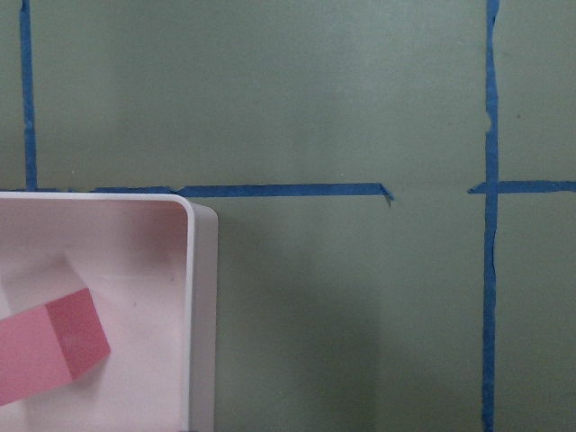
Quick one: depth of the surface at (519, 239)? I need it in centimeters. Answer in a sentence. The camera is separated from the surface at (519, 239) by 34.3 cm.
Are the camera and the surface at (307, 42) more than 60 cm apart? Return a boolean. false
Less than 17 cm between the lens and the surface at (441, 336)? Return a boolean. false
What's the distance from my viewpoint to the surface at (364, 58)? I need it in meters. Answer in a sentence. Along the camera's viewing axis, the surface at (364, 58) is 0.347 m out.
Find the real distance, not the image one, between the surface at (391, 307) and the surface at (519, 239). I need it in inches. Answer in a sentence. The direct distance between the surface at (391, 307) and the surface at (519, 239) works out to 4.7 in.
